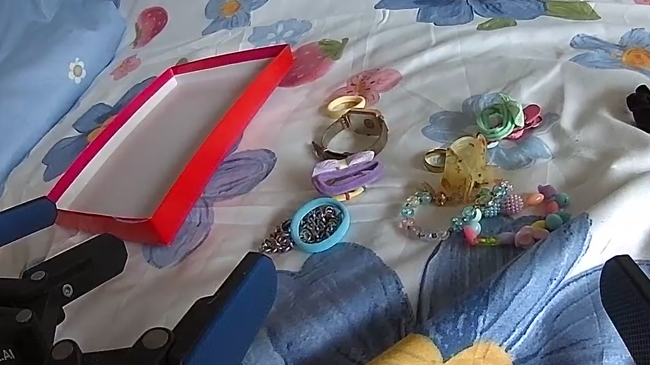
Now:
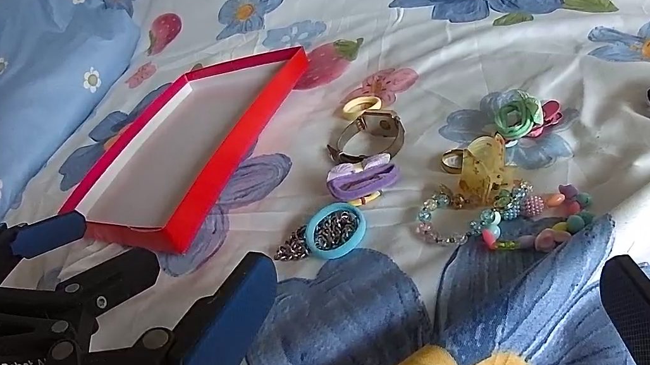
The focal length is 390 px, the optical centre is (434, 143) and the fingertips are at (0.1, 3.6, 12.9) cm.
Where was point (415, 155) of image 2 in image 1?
[399, 153]
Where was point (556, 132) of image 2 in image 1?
[536, 134]
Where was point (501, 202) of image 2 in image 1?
[482, 200]
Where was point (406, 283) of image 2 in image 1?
[390, 276]
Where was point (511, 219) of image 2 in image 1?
[491, 216]
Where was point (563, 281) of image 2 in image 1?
[542, 276]
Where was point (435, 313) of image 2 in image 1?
[418, 305]
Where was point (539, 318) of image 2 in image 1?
[518, 310]
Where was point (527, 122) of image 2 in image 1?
[508, 124]
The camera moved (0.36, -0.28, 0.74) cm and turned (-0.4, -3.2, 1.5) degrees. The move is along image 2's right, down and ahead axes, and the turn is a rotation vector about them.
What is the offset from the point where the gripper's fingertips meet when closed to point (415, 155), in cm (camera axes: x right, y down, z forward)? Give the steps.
Match in image 1: (399, 153)
Lens distortion: small
Corrected for the turn = (399, 153) rotated by (0.4, 3.2, -1.5) degrees = (421, 151)
Parallax in x = 421 - 415 = 6 px, too small to triangulate
Depth by eye ≈ 29.8 cm
Right of the camera = (x - centre x) * depth / focal length = (415 - 434) * 29.8 / 390 = -1.5 cm
Down from the camera = (y - centre y) * depth / focal length = (155 - 143) * 29.8 / 390 = 0.9 cm
From the fingertips = (right, down, depth) - fingertips = (-1.5, 0.9, 29.8) - (0.1, 3.6, 12.9) = (-1.6, -2.7, 16.9) cm
Between the fingers? no
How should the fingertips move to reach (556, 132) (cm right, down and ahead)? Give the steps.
Match in image 1: (536, 134)
Lens distortion: small
Corrected for the turn = (536, 134) rotated by (0.4, 3.2, -1.5) degrees = (559, 128)
Parallax in y = 128 - 132 = -4 px, too small to triangulate
Depth by eye ≈ 28.8 cm
Right of the camera ≈ 9.3 cm
Down from the camera ≈ -0.8 cm
From the fingertips = (right, down, depth) - fingertips = (9.3, -0.8, 28.8) - (0.1, 3.6, 12.9) = (9.2, -4.4, 15.9) cm
Between the fingers? no
